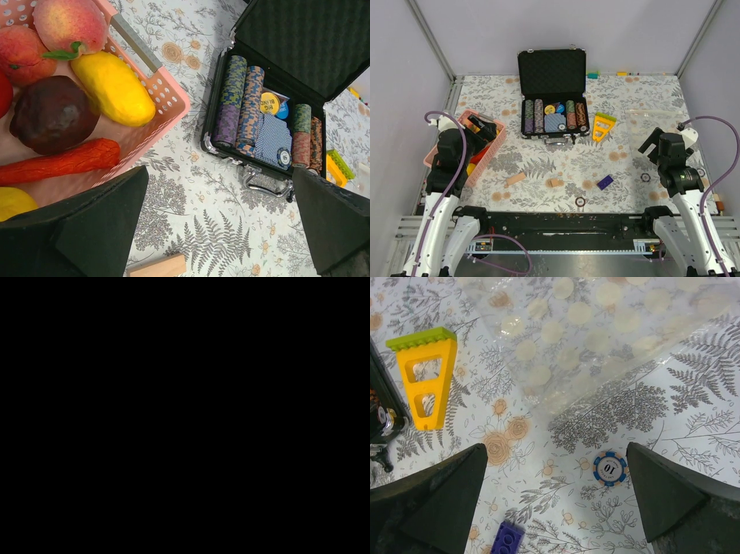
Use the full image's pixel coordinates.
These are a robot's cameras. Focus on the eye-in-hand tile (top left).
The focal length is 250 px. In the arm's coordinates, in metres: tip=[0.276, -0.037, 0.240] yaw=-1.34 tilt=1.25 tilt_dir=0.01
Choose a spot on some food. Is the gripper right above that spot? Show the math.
Food: at (113, 86)
Going straight down, the gripper lands at: (124, 197)
Gap right in the image ≈ -0.042 m
Gap up in the image ≈ 0.127 m
Image right, in the arm's axes = (cos(yaw), sin(yaw)) = (cos(-1.34), sin(-1.34)) = (0.229, -0.973)
Image up, in the arm's axes = (-sin(yaw), cos(yaw)) = (0.973, 0.229)
Move = gap right × image right + gap up × image up = -0.042 × (0.229, -0.973) + 0.127 × (0.973, 0.229) = (0.114, 0.070) m
New position = tip + move = (0.276, -0.037) + (0.114, 0.070) = (0.390, 0.033) m
Length of the move = √(0.114² + 0.070²) = 0.134 m
Lined up (within 0.02 m)? 0.134 ≥ 0.02, so no
